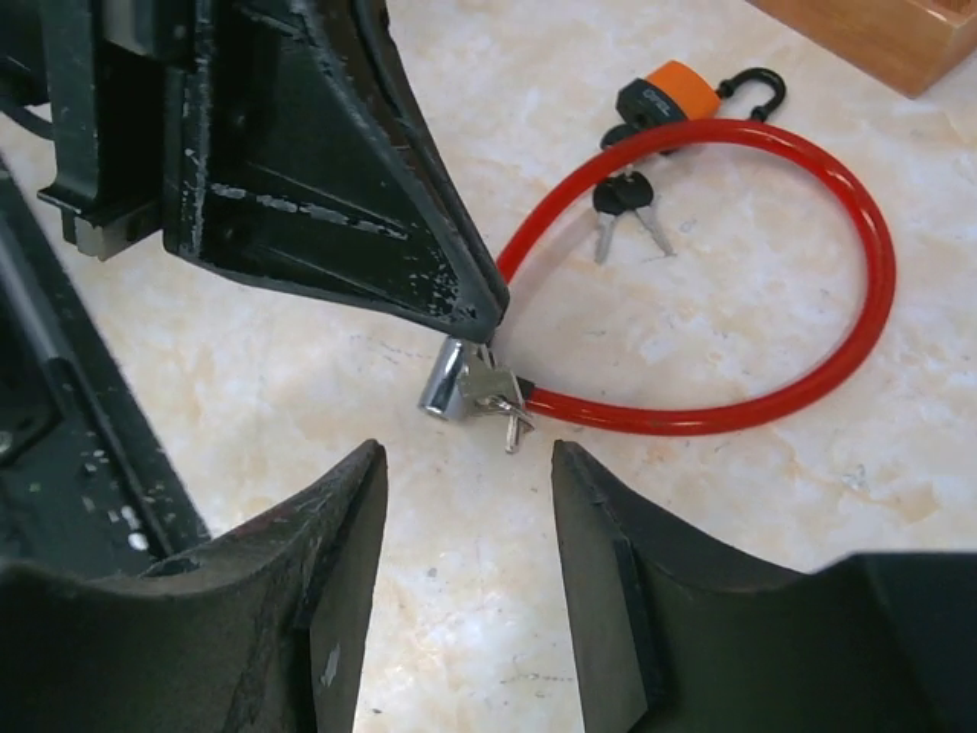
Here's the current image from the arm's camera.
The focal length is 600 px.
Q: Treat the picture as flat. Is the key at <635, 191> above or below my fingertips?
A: above
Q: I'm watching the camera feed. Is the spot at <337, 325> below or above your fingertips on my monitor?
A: above
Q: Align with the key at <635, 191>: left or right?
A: right
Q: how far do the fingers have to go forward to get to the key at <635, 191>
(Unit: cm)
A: ~21.3 cm
